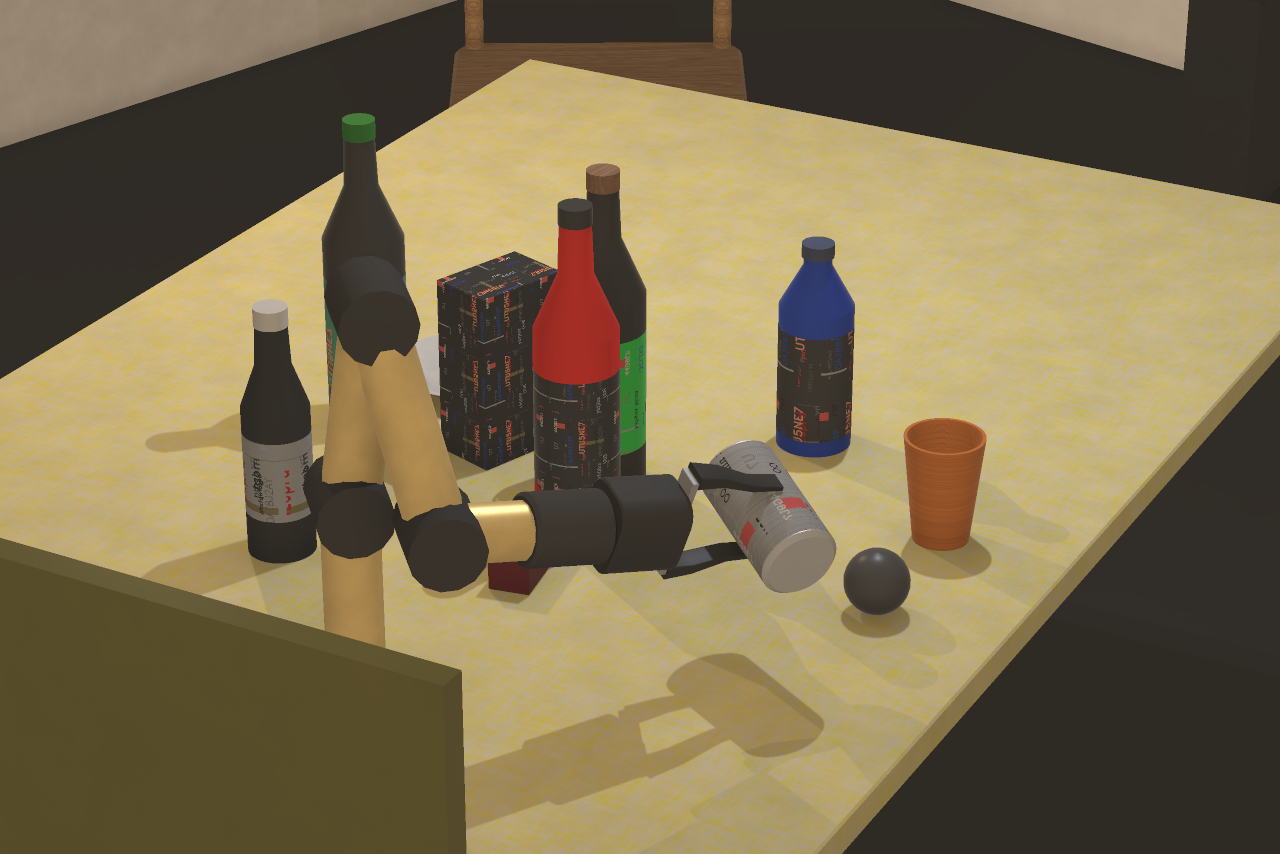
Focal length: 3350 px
From the camera's point of view, is the bottle near <815, 357> more than 100 centimetres away?
Answer:
yep
Compute the depth of the box near <489, 357> in camera coordinates.
Answer:
301 centimetres
Estimate how far from the lens the ball near <877, 581> is.
Answer:
279 centimetres
i need the depth for the point at <513, 346>
Answer:
303 centimetres
how far between the ball near <877, 581> and the box near <489, 357>
Answer:
44 centimetres
Find the distance between the point at <958, 526> and the camera.
Answer:
291 centimetres
